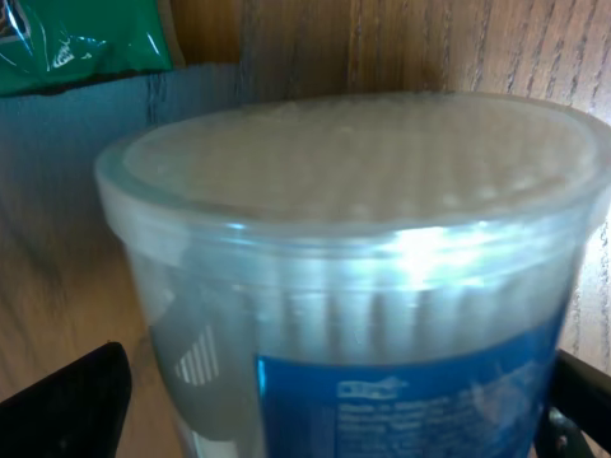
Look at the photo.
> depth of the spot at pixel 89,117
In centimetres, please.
12.1 cm, roughly.
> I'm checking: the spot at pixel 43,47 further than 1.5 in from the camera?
yes
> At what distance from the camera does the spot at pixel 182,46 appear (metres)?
It's 0.108 m away.
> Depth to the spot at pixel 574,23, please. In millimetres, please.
I'd say 92 mm.
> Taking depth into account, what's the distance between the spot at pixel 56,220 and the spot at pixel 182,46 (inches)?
I get 2.8 in.
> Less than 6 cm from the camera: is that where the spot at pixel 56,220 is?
no
